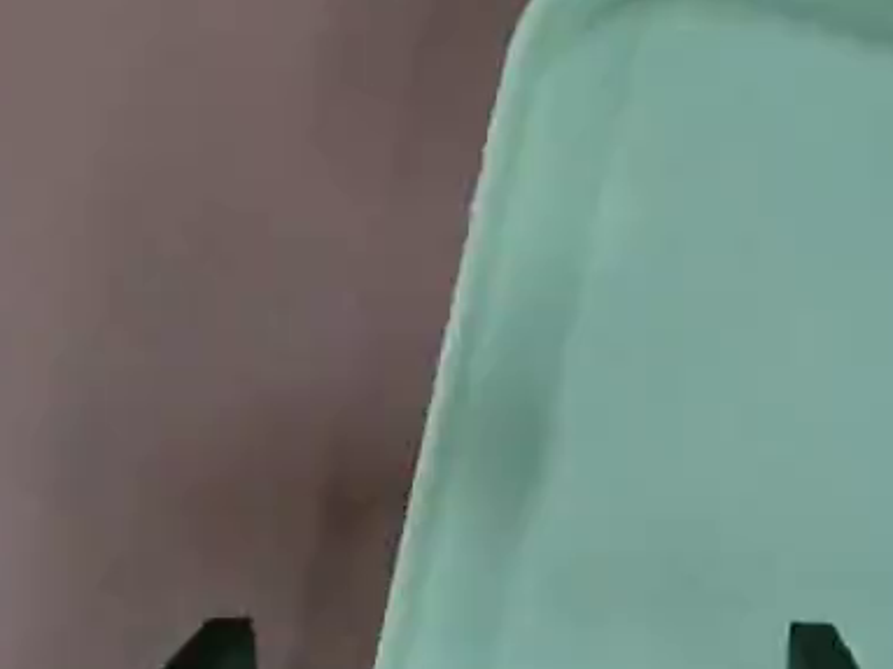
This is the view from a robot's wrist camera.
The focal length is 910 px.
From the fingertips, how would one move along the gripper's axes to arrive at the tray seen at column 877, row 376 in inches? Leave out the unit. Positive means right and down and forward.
+2.7, -1.6, +1.3

